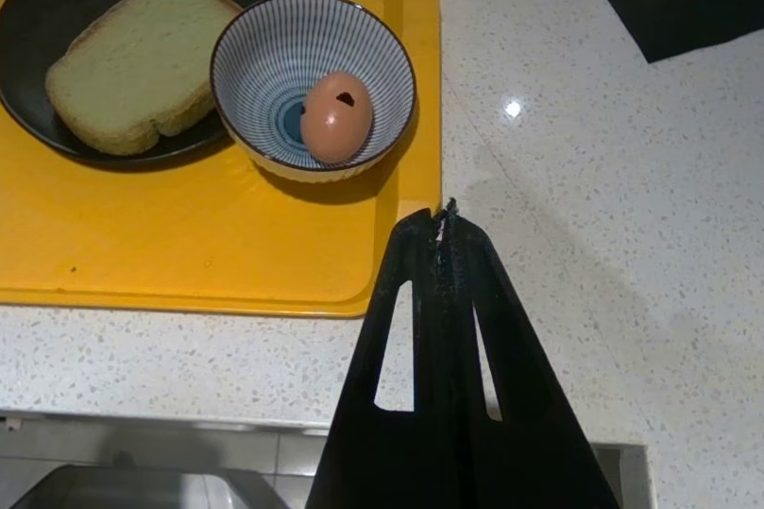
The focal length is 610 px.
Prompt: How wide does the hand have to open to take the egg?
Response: about 4.1 cm

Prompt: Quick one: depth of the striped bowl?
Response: about 36.4 cm

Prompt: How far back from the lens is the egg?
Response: about 33.8 cm

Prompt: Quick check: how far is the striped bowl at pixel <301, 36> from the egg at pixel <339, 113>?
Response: about 6.3 cm

